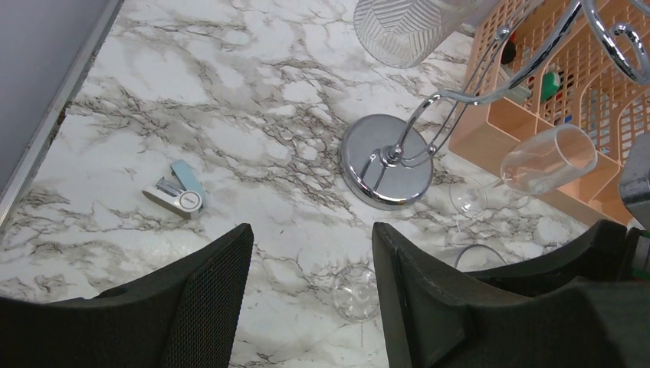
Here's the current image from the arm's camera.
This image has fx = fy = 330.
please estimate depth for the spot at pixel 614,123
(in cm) It's about 55.6 cm away.
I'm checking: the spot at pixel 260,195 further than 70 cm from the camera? no
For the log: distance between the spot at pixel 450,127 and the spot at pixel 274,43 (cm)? It's about 31.5 cm.
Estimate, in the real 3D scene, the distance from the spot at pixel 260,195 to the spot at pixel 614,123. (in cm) About 59.8 cm, straight-line.
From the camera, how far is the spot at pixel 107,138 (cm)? Approximately 38.9 cm.
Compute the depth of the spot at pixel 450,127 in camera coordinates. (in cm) It's about 55.5 cm away.
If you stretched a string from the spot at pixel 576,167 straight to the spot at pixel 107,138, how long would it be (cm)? I'd say 52.7 cm.
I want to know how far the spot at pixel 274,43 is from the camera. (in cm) Somewhere near 50.6 cm.
